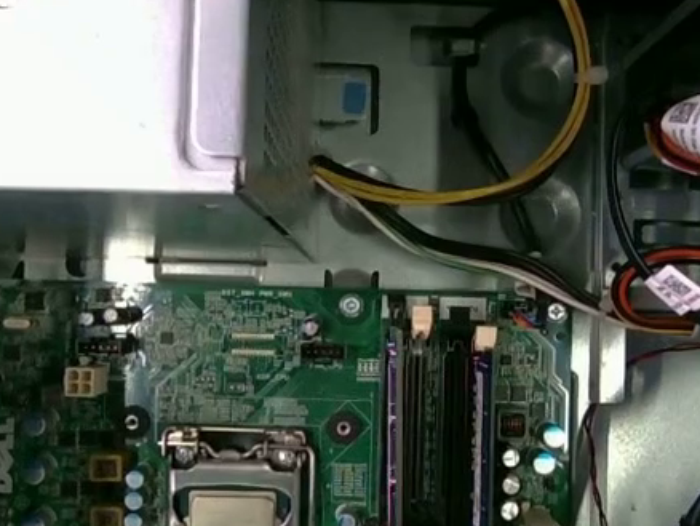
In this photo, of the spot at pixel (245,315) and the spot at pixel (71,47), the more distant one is the spot at pixel (245,315).
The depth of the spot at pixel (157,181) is 3 inches.
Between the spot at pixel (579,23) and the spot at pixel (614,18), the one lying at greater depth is the spot at pixel (614,18).
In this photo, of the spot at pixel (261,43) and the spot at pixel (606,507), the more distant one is the spot at pixel (606,507).
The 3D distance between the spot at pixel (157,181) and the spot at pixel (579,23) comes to 5 inches.
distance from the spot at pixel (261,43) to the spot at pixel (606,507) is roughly 8 inches
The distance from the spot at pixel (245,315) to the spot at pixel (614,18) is 7 inches.
